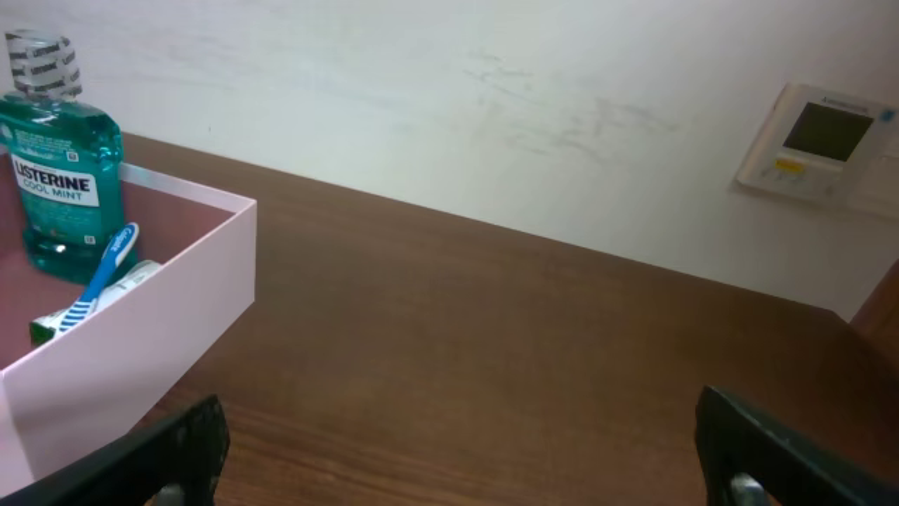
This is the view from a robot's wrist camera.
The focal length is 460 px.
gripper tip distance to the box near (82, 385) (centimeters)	21.3
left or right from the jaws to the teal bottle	left
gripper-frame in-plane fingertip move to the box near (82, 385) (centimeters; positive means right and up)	[-17.4, -7.6]
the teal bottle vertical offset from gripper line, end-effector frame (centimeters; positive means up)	+1.6
